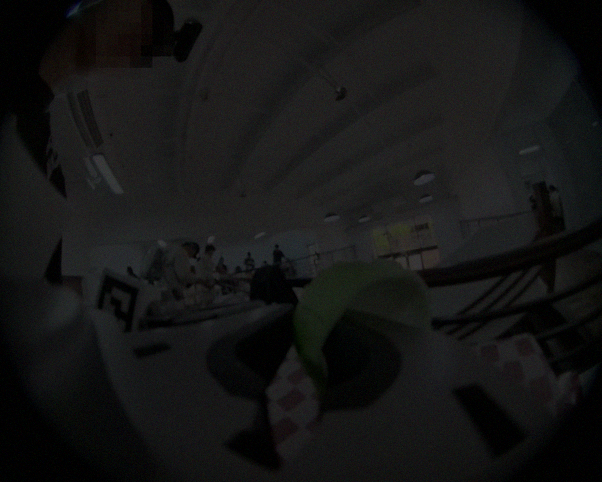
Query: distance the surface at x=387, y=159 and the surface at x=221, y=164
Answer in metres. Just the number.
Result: 4.96
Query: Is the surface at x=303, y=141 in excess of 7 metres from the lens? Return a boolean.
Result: False
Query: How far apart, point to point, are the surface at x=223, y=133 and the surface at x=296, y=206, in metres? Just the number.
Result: 3.77
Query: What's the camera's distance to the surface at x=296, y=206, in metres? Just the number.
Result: 5.67
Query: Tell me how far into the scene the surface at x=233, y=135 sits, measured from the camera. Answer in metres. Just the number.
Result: 2.39
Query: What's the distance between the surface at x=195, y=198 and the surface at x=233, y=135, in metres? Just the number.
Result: 2.34
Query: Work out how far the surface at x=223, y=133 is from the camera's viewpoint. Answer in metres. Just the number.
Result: 2.24
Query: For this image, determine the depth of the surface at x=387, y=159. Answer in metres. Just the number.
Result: 3.94
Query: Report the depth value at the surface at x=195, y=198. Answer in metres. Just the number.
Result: 3.55
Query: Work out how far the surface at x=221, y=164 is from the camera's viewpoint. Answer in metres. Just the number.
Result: 3.09
